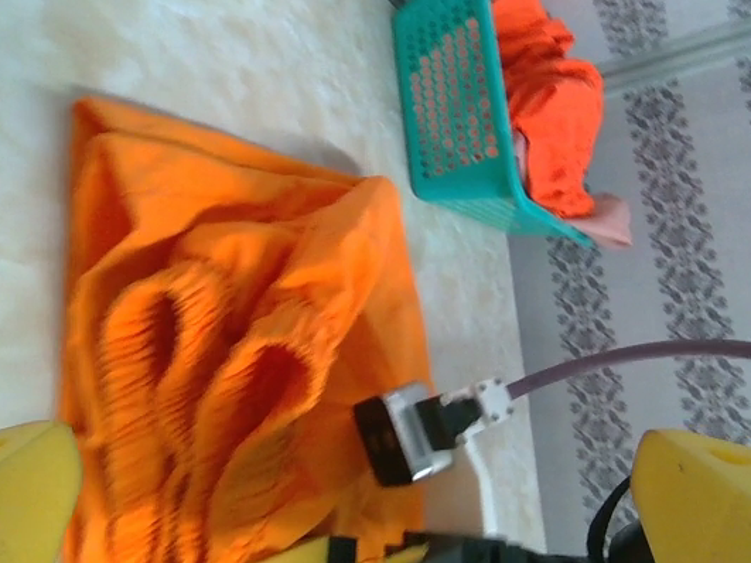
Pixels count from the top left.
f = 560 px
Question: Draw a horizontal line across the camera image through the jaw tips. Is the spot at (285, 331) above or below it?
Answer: above

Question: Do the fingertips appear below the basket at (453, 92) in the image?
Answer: yes

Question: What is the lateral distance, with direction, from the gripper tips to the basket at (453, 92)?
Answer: right by 8.5 cm

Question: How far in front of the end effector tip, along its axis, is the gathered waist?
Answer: 11.2 cm

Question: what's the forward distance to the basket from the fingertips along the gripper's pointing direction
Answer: 42.9 cm

